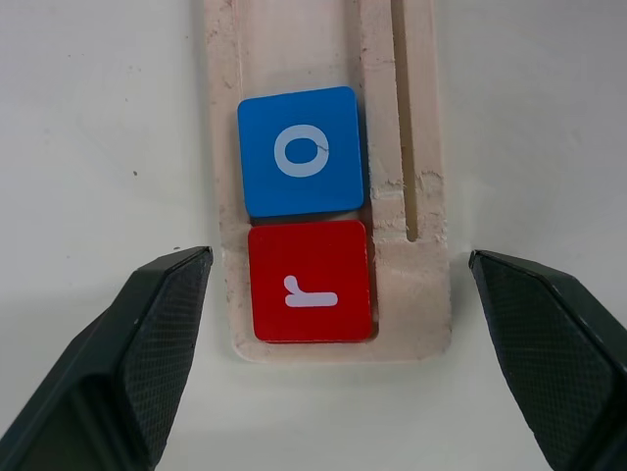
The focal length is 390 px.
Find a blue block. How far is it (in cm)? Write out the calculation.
Pixel: (299, 137)
Edges: (295, 92), (305, 212)
Size in pixels = √((305 - 295)² + (212 - 92)²) = 120 px
Actual size ≈ 3.1 cm
Distance = focal length × actual size / size in pixels = 390 × 3.1 / 120 = 10.1 cm
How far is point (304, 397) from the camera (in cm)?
11.8
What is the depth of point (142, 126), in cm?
12.3
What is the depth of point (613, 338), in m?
0.062
